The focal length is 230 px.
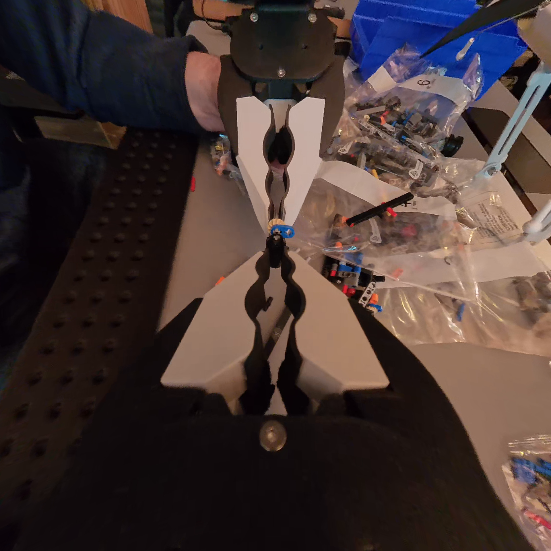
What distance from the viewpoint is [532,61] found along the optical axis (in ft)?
5.50

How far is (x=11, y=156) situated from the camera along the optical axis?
28.9 centimetres

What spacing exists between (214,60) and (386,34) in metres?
0.36

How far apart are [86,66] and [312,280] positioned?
0.39 m

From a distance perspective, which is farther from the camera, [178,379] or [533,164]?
[533,164]

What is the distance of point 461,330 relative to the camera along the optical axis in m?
0.25

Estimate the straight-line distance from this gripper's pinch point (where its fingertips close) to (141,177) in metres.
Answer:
0.23

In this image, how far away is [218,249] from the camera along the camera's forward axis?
0.878 feet

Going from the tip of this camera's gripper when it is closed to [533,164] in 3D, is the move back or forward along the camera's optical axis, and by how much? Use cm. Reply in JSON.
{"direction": "forward", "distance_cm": 26.4}

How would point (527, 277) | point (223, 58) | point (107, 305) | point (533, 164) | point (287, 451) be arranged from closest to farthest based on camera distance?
1. point (287, 451)
2. point (223, 58)
3. point (107, 305)
4. point (527, 277)
5. point (533, 164)

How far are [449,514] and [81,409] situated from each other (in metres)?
0.22

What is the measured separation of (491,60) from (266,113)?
57.5 cm

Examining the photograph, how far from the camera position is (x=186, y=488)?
0.138 feet

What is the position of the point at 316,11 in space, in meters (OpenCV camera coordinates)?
(0.028, -0.180, 0.158)

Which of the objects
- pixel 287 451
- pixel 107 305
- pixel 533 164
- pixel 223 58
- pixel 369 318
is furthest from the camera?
pixel 533 164

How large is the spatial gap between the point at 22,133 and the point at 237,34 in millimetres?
645

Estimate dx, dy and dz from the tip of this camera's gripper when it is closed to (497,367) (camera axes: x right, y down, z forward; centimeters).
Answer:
(22.5, 10.8, 8.2)

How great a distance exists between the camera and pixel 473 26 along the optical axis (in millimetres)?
325

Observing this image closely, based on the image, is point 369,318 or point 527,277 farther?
point 527,277

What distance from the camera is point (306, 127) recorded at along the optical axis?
0.16m

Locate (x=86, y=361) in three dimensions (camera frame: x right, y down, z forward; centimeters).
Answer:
(-14.9, 6.7, 18.2)

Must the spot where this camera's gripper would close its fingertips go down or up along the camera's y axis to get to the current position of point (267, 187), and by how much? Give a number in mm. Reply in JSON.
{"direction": "up", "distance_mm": 50}

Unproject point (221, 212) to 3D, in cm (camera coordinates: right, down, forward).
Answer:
(-6.8, -8.0, 29.3)

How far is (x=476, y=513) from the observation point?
4.0 centimetres

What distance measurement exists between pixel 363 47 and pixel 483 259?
0.47 metres

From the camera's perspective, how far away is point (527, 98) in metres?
0.28

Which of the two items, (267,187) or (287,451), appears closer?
(287,451)
